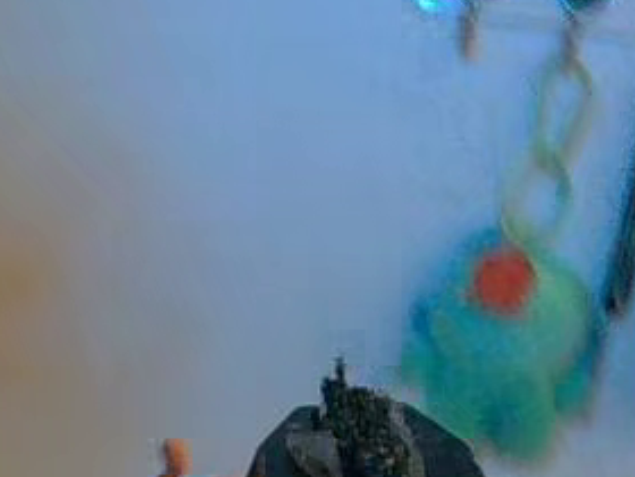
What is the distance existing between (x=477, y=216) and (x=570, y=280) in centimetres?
4.2

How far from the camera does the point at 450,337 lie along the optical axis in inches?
14.12

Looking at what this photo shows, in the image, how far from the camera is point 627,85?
0.339m

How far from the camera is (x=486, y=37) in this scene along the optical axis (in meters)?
0.349

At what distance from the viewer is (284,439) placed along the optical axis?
0.093 m

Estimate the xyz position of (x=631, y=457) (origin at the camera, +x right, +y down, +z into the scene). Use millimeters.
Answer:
(118, 83, 349)

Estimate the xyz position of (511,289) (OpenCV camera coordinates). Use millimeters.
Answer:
(73, 20, 352)

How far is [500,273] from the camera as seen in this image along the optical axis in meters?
0.354

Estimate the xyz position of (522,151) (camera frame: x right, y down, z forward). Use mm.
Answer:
(75, -32, 349)

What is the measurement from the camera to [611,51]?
13.35 inches

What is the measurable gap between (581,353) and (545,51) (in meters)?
0.111

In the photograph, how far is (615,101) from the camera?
1.116 ft

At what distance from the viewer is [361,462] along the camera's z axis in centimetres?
8.9

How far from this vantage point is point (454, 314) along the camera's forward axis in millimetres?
358
